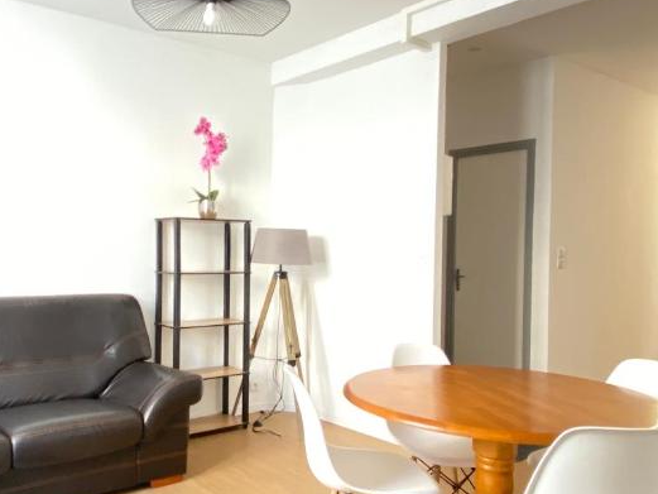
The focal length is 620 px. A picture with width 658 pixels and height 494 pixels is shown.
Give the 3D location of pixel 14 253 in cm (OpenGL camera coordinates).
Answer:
(-188, -4, -346)

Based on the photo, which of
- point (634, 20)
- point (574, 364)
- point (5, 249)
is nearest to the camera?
point (5, 249)

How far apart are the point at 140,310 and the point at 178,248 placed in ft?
1.57

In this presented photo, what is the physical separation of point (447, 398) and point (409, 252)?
194 centimetres

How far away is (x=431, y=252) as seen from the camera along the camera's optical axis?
3916mm

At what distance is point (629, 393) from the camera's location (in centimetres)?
243

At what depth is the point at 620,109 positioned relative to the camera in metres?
5.56

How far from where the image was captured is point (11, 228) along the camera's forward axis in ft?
11.3

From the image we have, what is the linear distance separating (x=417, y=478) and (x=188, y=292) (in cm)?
252

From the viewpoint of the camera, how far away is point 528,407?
214 cm

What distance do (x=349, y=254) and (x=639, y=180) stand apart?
9.40 feet

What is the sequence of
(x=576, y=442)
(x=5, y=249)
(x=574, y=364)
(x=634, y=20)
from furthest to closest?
(x=574, y=364) → (x=634, y=20) → (x=5, y=249) → (x=576, y=442)

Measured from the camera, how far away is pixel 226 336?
172 inches

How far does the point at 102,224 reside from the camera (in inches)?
153

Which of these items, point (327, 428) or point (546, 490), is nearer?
point (546, 490)

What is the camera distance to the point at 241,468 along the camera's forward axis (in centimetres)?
349

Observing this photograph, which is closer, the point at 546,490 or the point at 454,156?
the point at 546,490

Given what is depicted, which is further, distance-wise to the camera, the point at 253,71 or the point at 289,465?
the point at 253,71

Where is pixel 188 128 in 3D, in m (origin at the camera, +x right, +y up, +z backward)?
(-1.02, 0.85, -4.37)

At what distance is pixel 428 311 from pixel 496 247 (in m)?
1.55

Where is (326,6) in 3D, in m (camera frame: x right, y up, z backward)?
(-0.04, 1.43, -3.78)

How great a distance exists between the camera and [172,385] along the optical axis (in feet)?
10.3

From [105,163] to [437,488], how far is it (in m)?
2.86
